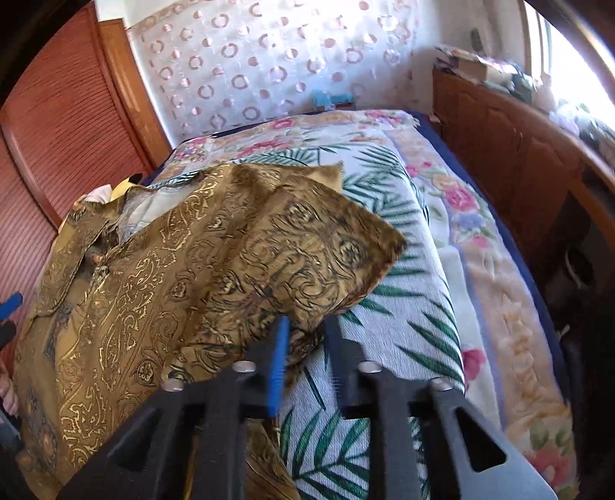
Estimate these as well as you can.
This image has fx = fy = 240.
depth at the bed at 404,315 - 5.1 inches
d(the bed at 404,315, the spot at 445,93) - 75.1 inches
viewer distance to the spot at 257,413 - 2.4 inches
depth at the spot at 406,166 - 28.0 inches
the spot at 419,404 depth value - 2.4 inches
